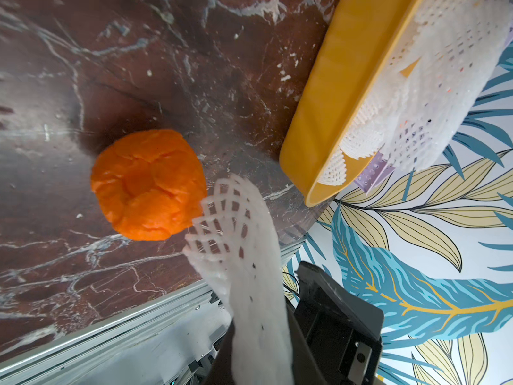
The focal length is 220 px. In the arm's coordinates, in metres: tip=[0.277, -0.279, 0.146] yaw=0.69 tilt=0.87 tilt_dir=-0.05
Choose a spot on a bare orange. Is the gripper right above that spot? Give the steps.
Bare orange: pixel (148, 184)
Where the gripper would land: (140, 146)
Error right in the image ≈ -0.009 m (as if seen from straight overhead; perspective puts the point's pixel right of the landing spot)
Error up in the image ≈ 0.023 m (as if seen from straight overhead; perspective puts the point's pixel below the landing spot)
Image right, in the arm's axes = (cos(yaw), sin(yaw)) = (cos(0.69), sin(0.69)) = (0.771, 0.637)
Image up, in the arm's axes = (-sin(yaw), cos(yaw)) = (-0.637, 0.771)
Move = error right · image right + error up · image up = -0.009 · (0.771, 0.637) + 0.023 · (-0.637, 0.771) = (-0.022, 0.012) m
Target = tip + move = (0.277, -0.279) + (-0.022, 0.012) = (0.255, -0.267) m
Distance to move = √((-0.022)² + 0.012²) = 0.025 m
Lined up (within 0.02 m)? 0.025 ≥ 0.02, so no
